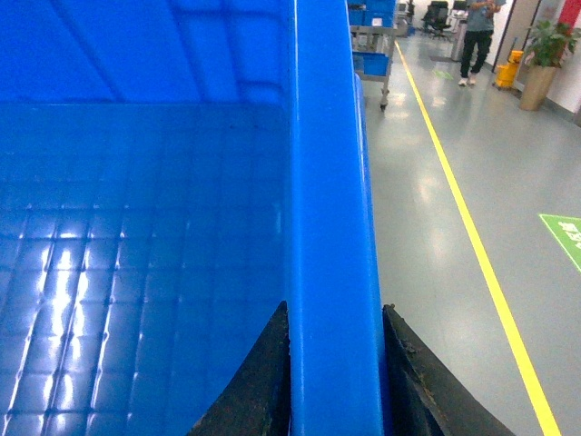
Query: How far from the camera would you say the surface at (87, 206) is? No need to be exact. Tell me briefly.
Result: Depth: 10 inches.
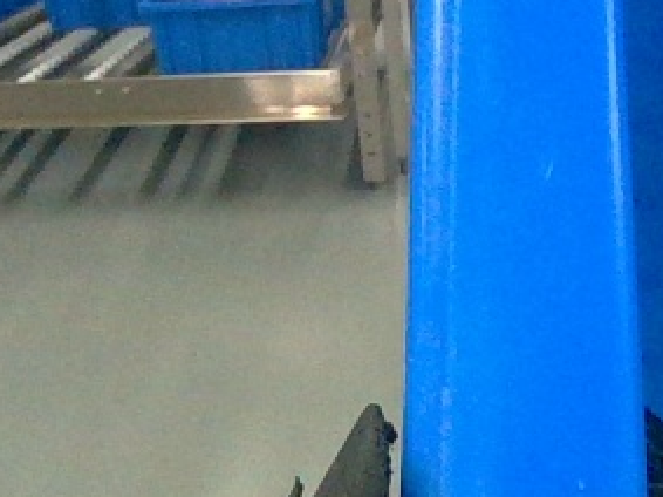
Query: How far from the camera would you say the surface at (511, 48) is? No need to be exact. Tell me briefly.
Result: Depth: 3 inches.
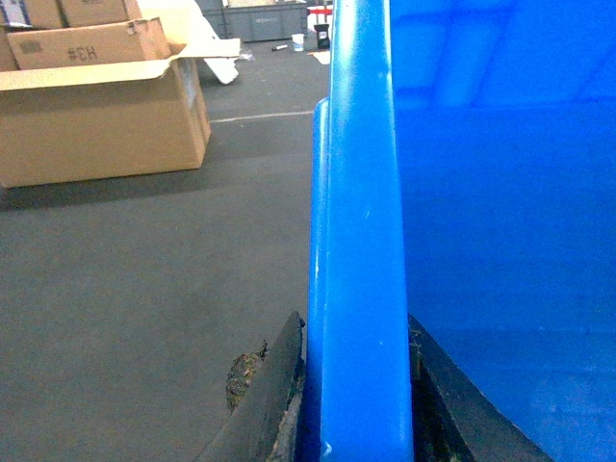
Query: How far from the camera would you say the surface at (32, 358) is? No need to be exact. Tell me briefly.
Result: Depth: 19 inches.
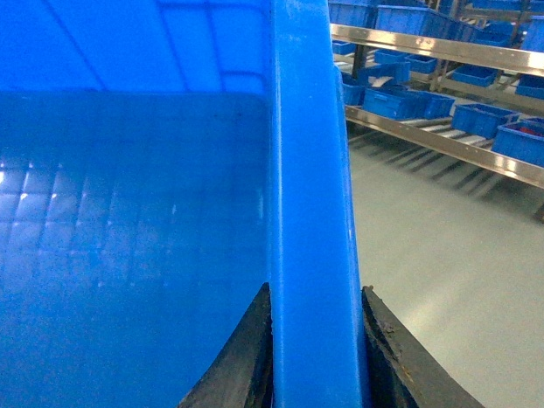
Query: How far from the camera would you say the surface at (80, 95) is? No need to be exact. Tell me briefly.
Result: Depth: 11 inches.
